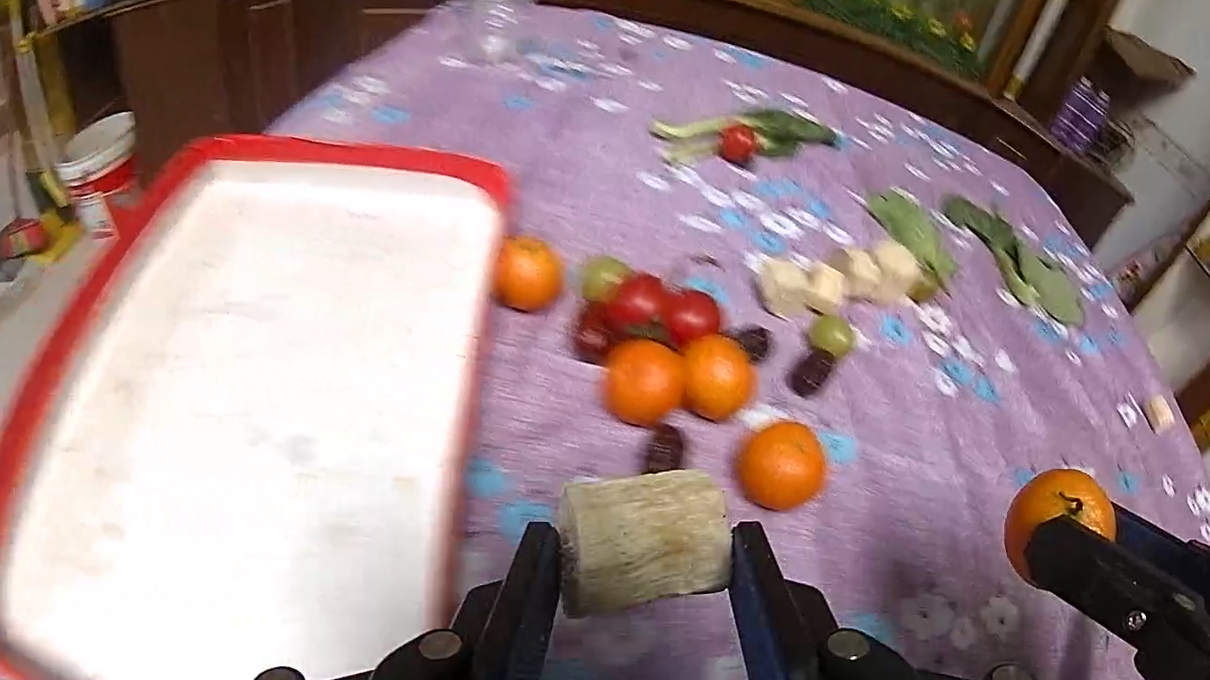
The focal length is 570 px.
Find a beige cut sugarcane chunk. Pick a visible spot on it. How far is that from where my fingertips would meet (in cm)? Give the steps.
Where the fingertips would meet: pixel (641, 541), depth ≈ 13.1 cm
Beige cut sugarcane chunk: pixel (642, 539), depth ≈ 11.3 cm
Forward = object depth - fingertip depth = 11.3 - 13.1 = -1.8 cm
Right of the fingertips ≈ 0.0 cm
Down from the fingertips ≈ -0.5 cm
Distance = √(forward² + right² + down²) = √((-1.8)² + 0.0² + (-0.5)²) = 1.9 cm
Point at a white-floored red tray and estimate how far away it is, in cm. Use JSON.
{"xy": [220, 490], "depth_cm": 16.6}
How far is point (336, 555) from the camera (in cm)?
16.9
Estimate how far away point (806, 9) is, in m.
1.100
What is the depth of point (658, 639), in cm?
18.2
